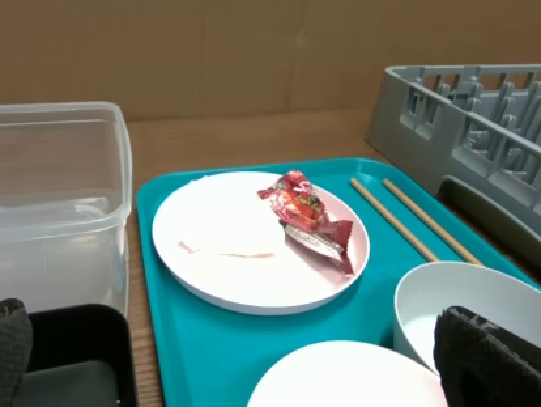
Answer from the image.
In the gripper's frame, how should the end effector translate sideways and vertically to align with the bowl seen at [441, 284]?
right: 14.8 cm, down: 13.4 cm
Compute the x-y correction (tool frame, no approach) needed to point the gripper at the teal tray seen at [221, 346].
left: 0.9 cm, down: 16.0 cm
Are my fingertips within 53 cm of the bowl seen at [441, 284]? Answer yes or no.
yes
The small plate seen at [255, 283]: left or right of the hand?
right
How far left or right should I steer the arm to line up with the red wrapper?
right: 6.9 cm
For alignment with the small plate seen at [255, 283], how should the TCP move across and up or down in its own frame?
right: 1.6 cm, down: 15.3 cm
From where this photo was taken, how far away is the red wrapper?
~34.9 cm
